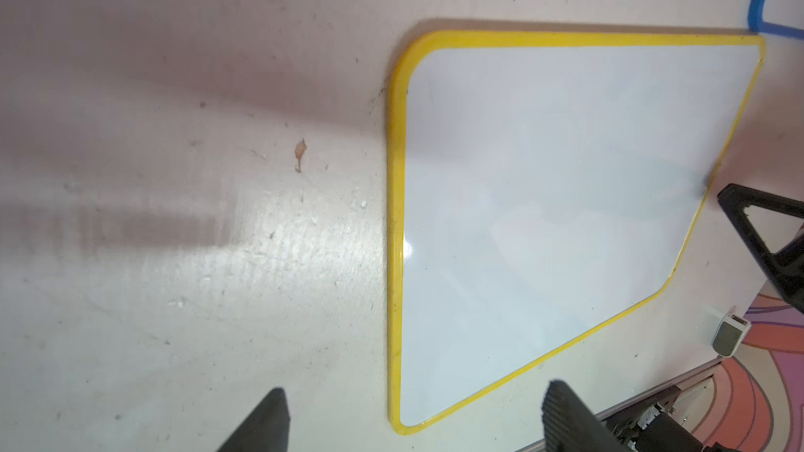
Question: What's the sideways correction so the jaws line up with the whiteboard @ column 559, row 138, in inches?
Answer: right: 3in

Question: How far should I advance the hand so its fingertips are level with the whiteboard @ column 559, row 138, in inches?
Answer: 5in

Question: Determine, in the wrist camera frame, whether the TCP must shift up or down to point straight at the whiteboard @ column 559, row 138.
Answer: up

